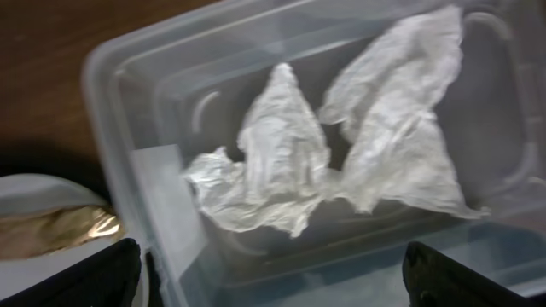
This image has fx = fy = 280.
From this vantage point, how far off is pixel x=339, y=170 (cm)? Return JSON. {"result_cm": 22.6}
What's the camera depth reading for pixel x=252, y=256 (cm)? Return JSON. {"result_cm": 23.7}
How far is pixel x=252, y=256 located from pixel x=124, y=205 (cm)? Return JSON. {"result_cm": 12.7}
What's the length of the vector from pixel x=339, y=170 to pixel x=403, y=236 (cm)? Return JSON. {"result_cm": 8.5}
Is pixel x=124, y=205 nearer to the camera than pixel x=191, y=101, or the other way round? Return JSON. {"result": "pixel x=124, y=205"}
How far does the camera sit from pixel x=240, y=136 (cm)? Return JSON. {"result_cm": 21.6}
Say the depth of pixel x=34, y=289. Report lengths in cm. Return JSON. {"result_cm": 6.1}
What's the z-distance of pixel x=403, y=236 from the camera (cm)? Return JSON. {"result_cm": 24.0}
